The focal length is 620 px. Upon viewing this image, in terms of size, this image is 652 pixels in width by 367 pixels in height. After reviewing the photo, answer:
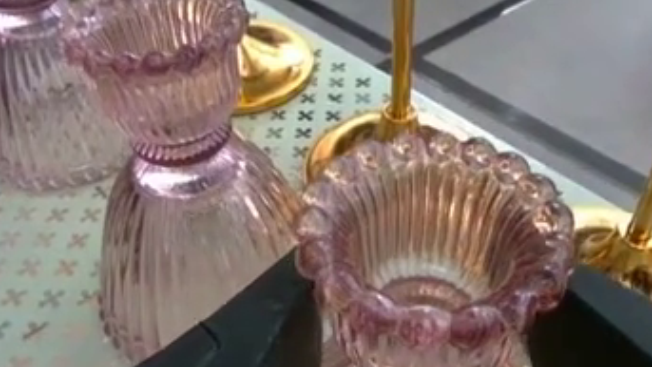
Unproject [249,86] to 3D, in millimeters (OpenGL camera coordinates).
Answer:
(-31, 40, -259)

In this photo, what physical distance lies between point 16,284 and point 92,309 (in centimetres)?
2.7

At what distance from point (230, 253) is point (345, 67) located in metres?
0.140

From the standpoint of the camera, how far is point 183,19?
0.450ft

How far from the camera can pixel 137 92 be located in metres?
0.129

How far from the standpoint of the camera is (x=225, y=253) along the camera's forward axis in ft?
0.520

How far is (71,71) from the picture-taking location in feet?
0.711

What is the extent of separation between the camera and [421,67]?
203.1cm

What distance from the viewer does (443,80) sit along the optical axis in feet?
6.462

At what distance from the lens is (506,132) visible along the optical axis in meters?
1.766

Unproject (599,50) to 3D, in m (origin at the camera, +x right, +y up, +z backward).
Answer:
(0.950, 0.461, -2.064)

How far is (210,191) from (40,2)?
0.334 feet

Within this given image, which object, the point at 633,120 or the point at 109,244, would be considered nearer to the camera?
the point at 109,244

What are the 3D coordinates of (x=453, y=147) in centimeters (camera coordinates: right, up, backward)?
(2.1, 0.6, -10.2)

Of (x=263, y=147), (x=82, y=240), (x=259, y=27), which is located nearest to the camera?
(x=82, y=240)

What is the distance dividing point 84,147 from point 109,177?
0.014m

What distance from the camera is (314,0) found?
236.8cm

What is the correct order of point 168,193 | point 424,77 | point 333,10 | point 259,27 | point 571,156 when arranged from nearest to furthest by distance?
point 168,193 < point 259,27 < point 571,156 < point 424,77 < point 333,10

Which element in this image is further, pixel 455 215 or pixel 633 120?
pixel 633 120

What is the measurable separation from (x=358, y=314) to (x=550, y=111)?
6.191 ft

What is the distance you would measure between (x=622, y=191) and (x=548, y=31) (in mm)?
822

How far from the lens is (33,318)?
18.6 cm

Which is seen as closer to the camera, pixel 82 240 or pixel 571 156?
pixel 82 240
